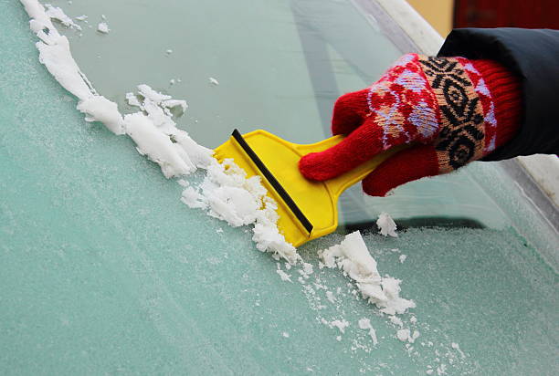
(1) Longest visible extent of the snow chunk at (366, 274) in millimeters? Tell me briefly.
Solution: Estimated 83 millimeters.
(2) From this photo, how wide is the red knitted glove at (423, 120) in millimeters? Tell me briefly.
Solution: Approximately 107 millimeters.
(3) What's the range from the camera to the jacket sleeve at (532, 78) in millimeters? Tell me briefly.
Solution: That's 675 millimeters.
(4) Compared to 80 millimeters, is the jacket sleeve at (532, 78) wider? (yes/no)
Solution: Yes.
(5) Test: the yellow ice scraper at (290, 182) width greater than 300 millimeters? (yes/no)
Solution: No.
